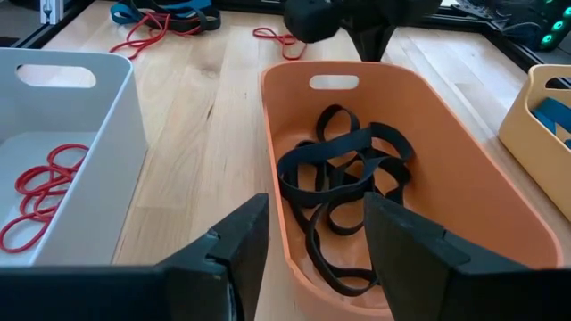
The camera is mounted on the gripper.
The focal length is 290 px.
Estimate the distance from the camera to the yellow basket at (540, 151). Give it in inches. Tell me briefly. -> The depth of the yellow basket at (540, 151) is 10.9 inches.
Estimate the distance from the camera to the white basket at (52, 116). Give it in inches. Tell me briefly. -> The depth of the white basket at (52, 116) is 10.2 inches.
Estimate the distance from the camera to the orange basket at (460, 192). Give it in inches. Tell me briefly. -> The depth of the orange basket at (460, 192) is 8.3 inches.
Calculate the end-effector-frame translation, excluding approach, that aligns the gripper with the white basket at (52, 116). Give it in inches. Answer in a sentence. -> You point straight at the white basket at (52, 116) after moving 8.6 inches left and 0.1 inches up.
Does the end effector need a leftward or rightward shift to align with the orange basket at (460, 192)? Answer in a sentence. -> To reach the orange basket at (460, 192), the hand has to go right.
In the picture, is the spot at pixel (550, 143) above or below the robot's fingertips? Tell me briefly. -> In the picture, the spot at pixel (550, 143) is above the robot's fingertips.
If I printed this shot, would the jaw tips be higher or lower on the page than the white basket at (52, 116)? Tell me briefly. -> The jaw tips are lower in the shot.
